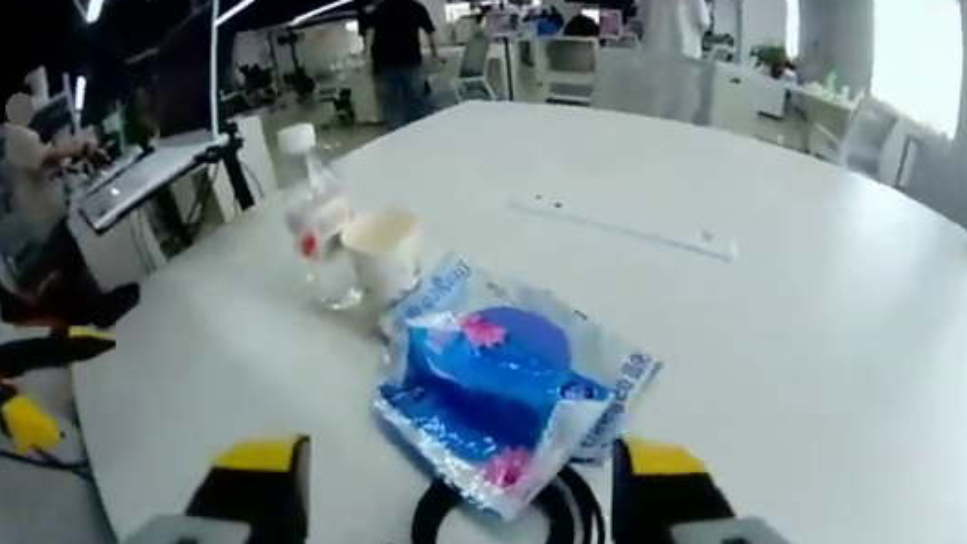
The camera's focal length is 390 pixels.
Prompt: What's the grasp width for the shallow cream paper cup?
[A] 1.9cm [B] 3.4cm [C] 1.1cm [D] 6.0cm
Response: [D] 6.0cm

